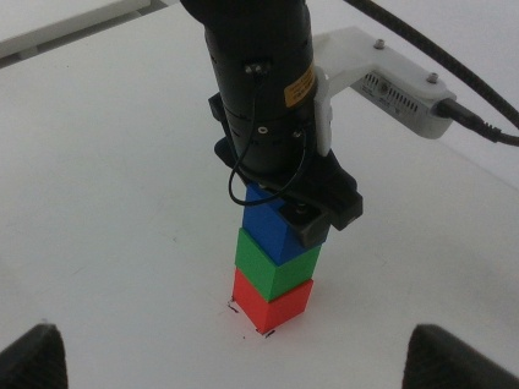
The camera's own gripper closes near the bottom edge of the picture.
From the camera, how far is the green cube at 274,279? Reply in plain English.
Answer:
It's 443 millimetres away.
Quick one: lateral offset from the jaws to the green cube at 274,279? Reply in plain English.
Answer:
Maybe 50 millimetres right.
